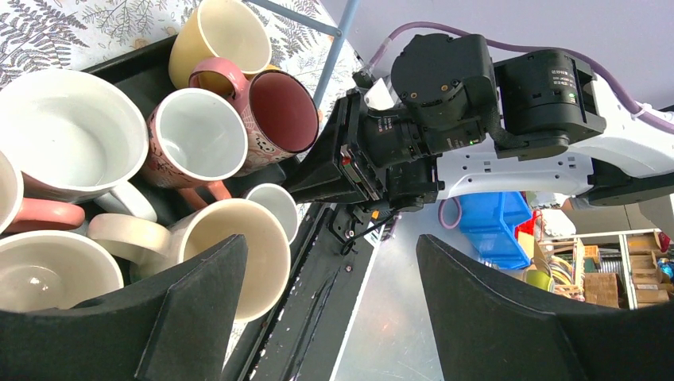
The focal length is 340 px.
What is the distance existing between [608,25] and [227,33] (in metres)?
0.610

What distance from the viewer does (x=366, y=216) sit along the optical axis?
0.580 meters

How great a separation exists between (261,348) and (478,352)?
0.372m

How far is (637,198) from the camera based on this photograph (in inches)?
16.33

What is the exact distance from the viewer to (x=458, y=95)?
245mm

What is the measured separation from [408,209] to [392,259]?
167mm

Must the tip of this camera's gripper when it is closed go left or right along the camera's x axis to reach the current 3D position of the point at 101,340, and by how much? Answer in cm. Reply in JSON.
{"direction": "left", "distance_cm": 3.7}

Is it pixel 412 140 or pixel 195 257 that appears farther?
pixel 412 140

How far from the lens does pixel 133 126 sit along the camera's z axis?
0.276 m

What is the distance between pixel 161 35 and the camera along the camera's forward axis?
0.386 metres

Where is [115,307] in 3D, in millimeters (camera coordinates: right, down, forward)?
(-43, 22, 66)

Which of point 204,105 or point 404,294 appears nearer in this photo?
point 204,105

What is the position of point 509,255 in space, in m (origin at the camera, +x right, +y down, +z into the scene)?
(0.433, 0.155, 0.863)

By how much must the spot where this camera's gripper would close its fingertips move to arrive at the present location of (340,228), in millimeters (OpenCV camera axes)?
(5, 34, 381)

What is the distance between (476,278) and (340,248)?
44.4 centimetres

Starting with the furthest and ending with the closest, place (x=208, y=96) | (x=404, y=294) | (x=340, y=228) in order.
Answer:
(x=404, y=294)
(x=340, y=228)
(x=208, y=96)

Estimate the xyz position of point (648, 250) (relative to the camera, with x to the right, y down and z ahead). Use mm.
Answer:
(3052, 556, 3334)

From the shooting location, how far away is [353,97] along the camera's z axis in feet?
1.186

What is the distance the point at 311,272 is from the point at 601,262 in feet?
13.477

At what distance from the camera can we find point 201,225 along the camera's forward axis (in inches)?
10.68

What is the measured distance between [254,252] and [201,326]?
19.9 cm

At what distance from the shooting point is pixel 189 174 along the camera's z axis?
271 mm

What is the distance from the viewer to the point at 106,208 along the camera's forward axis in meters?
0.280

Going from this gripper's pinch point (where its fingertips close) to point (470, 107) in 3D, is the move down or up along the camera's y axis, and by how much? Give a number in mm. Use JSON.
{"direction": "up", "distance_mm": 86}

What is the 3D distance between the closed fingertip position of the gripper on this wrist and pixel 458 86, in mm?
154

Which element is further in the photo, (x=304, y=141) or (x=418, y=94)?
(x=304, y=141)

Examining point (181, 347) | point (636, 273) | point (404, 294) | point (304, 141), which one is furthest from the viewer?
point (636, 273)
